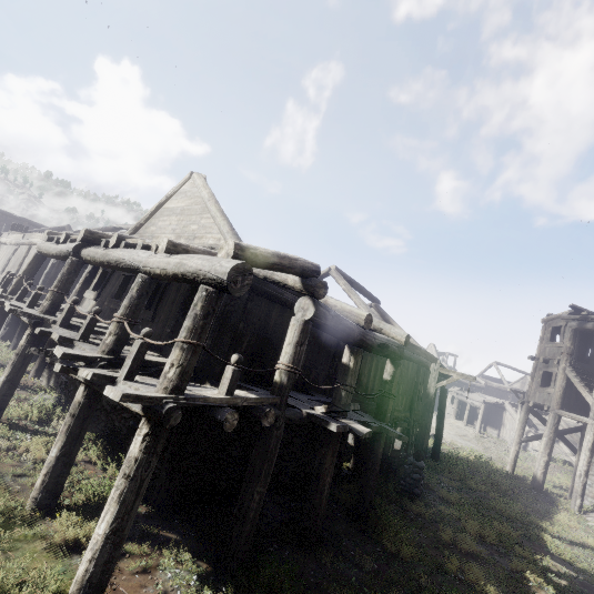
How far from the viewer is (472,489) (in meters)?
16.4

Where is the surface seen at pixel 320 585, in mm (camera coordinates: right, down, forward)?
(419, 5282, 6792)

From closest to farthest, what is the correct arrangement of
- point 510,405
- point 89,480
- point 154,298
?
point 89,480, point 154,298, point 510,405

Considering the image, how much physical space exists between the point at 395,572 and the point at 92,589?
609cm

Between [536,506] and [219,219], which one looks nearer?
[219,219]

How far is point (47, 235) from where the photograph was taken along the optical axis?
13.0 m

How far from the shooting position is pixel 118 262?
8294 mm

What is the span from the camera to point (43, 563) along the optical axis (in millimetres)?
4891

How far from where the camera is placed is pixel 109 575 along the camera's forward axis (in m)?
4.91

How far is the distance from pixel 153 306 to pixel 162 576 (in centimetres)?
689

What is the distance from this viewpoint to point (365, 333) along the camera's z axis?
9.12 meters

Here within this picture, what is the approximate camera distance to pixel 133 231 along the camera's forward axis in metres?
14.5

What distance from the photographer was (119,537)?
4940mm

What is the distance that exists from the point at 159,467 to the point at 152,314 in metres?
4.37

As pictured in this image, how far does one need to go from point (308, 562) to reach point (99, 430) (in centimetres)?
664

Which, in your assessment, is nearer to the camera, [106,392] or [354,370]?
[106,392]

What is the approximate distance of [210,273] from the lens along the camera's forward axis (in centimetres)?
592

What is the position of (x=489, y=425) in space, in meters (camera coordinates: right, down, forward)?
(18.93, 12.62, 35.97)

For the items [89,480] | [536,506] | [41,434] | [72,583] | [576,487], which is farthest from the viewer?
[576,487]

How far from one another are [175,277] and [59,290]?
5441 mm

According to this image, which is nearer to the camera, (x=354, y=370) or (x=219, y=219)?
(x=354, y=370)

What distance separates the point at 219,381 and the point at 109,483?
2894 mm

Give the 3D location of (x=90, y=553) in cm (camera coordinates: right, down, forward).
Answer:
(-273, 337, 482)
